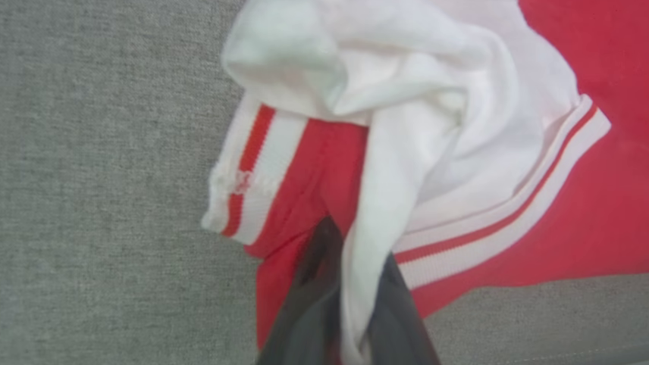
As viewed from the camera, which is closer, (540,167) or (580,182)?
(540,167)

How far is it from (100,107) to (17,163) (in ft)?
0.12

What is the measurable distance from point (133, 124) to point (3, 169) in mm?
49

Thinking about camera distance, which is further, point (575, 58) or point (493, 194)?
point (575, 58)

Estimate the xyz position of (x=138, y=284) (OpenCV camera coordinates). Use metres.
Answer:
(-0.074, 0.041, 0.154)

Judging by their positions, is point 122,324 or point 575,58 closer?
point 122,324

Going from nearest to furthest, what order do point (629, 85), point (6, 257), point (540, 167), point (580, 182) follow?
point (6, 257) < point (540, 167) < point (580, 182) < point (629, 85)

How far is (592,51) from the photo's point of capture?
21.9 centimetres

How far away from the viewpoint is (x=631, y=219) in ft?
0.68

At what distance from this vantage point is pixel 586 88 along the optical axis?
0.21 meters

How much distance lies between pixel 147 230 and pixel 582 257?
23.0cm

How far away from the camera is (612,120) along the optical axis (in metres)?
0.22

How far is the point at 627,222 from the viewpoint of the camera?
20.5 cm

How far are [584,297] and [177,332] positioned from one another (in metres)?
0.23

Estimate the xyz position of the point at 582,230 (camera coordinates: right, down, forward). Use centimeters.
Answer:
(14.9, 2.7, 19.8)

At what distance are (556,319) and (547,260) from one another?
0.04m

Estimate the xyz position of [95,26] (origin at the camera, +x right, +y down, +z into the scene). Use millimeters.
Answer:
(-93, -64, 161)

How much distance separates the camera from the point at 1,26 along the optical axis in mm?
154

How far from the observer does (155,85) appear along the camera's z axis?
0.16 metres

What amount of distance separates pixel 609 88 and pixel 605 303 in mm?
139

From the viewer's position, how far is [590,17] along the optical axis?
22.1 centimetres

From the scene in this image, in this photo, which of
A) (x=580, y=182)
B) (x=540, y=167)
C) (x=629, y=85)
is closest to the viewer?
(x=540, y=167)

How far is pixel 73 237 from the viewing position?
5.93 inches
